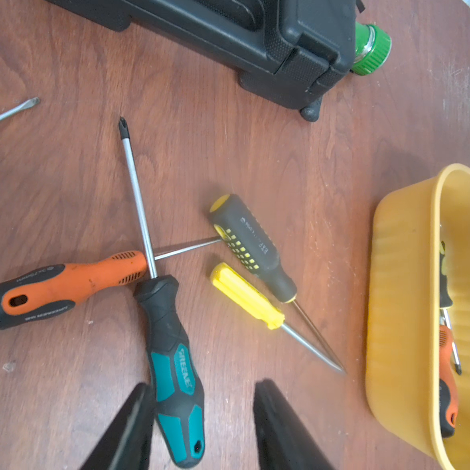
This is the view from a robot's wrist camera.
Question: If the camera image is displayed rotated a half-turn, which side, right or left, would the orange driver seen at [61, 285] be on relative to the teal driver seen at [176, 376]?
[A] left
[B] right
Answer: [B] right

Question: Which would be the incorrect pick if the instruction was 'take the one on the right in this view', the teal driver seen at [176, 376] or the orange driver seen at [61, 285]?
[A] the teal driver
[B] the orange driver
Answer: [B] the orange driver

